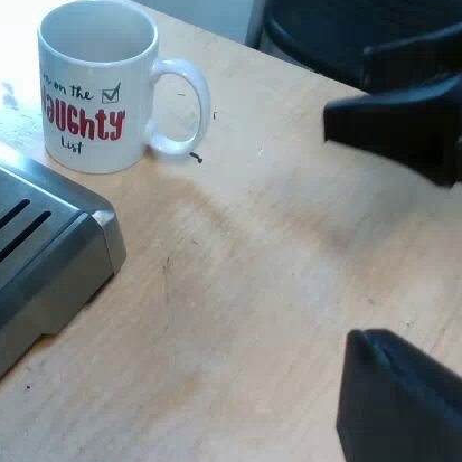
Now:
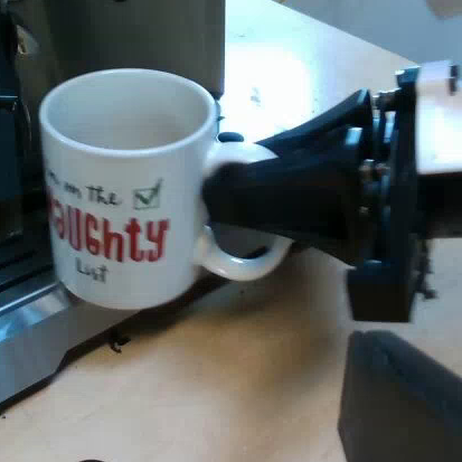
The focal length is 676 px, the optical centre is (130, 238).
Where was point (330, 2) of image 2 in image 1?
out of view
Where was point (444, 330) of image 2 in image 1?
[247, 376]
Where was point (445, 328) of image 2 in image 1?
[247, 372]
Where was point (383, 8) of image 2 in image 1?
out of view
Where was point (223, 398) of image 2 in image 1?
out of view
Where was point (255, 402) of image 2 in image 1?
out of view
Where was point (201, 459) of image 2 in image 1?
out of view
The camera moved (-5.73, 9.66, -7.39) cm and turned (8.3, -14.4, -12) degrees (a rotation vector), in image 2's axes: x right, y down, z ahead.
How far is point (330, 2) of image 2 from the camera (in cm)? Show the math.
In image 1: out of view, so can't triangulate
Estimated depth ≈ 148.8 cm
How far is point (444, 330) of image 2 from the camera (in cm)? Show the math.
In image 1: (247, 376)
Lens distortion: small
Without the rotation = (247, 376) rotated by (-8.3, 14.4, 12) degrees = (395, 540)
Parallax in y = 540 - 330 = 210 px
Pixels from centre = 540 - 238 = 302 px
Depth = (focal length × move down - pixels from centre × move ahead) / parallax = (676 × 9.66 - 302 × (-7.39)) / 210 = (6530.16 - (-2231.78)) / 210 = 8761.94 / 210 = 41.7 cm
